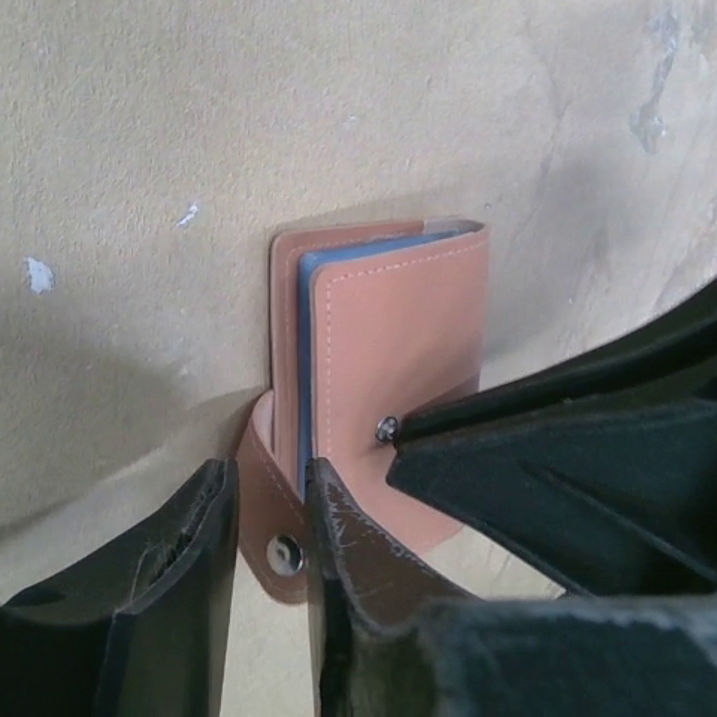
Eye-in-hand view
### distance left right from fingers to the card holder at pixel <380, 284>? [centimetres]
2.8cm right

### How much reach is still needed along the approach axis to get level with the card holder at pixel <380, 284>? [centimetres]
5.2cm

